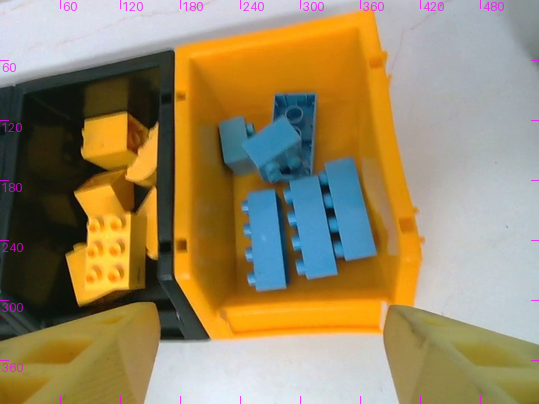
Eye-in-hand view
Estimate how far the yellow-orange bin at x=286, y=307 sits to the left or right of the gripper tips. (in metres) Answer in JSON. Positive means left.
{"left_m": -0.009}

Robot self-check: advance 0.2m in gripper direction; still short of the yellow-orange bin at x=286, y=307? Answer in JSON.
{"answer": false}

